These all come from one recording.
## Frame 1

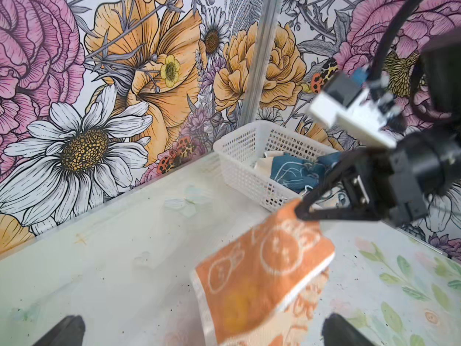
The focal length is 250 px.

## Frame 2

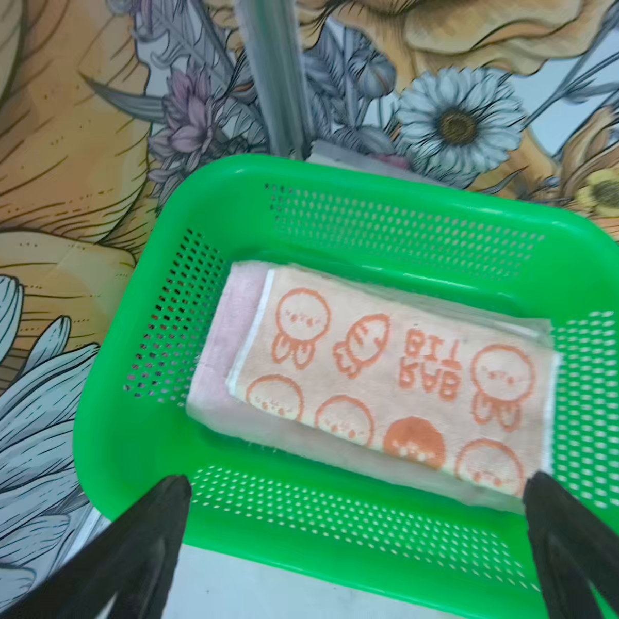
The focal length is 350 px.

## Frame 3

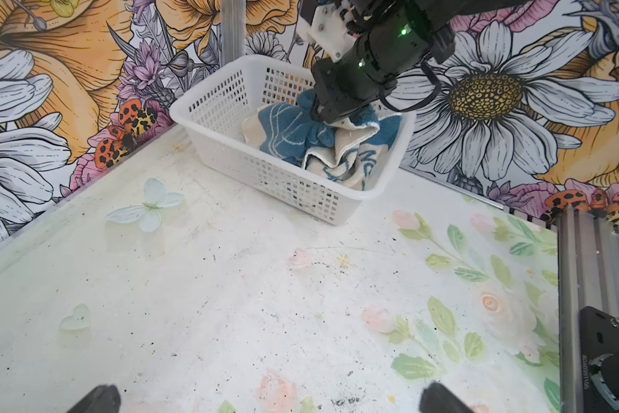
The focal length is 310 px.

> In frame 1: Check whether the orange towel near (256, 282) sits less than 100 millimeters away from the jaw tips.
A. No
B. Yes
A.
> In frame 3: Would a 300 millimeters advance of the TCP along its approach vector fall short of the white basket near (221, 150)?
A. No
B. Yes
B.
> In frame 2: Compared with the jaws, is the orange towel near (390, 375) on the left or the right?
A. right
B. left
A.
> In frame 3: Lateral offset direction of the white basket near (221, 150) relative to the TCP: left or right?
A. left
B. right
A.
